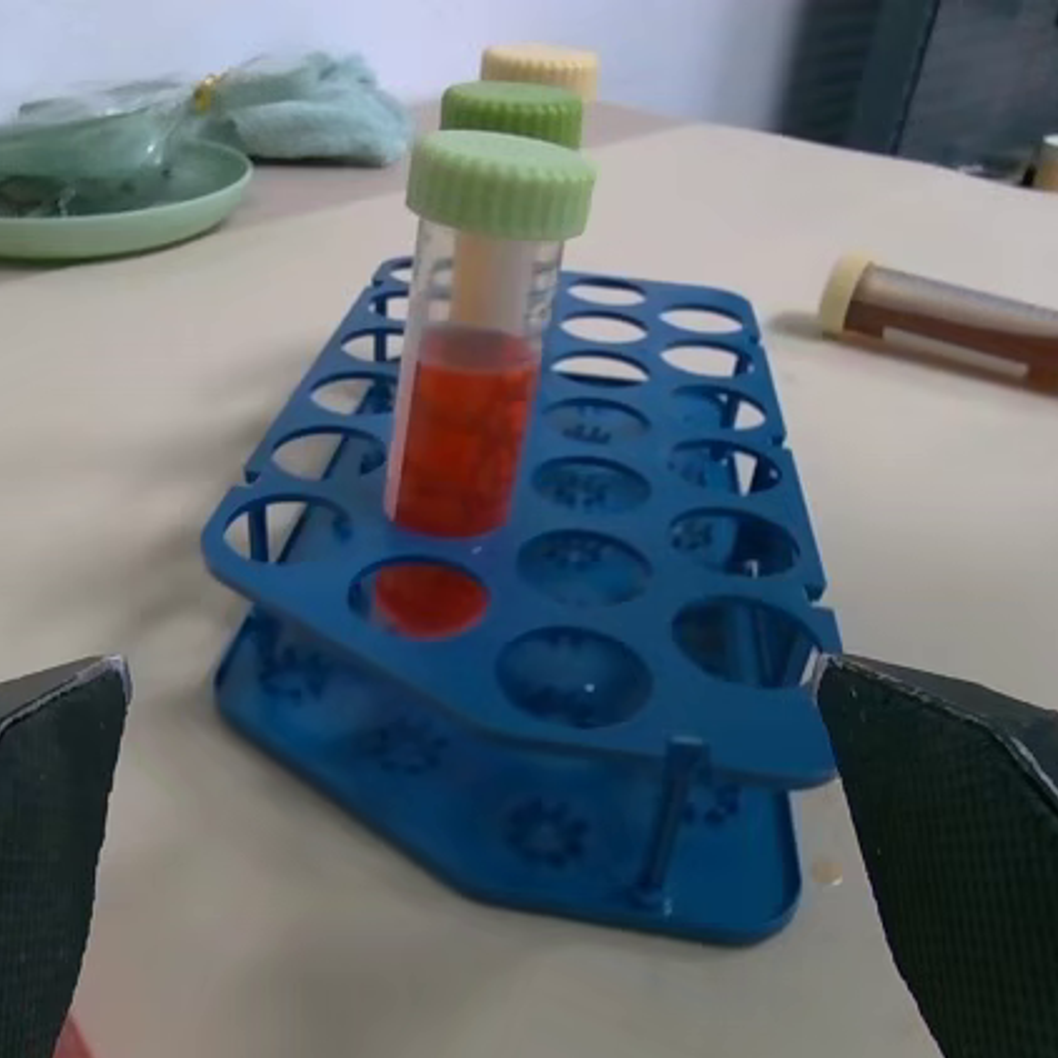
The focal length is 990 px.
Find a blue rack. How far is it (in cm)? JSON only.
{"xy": [590, 753], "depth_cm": 16.4}
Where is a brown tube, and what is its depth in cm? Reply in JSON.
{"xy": [1046, 349], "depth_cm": 38.3}
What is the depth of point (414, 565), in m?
0.21
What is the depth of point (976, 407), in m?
0.38
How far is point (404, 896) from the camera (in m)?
0.19
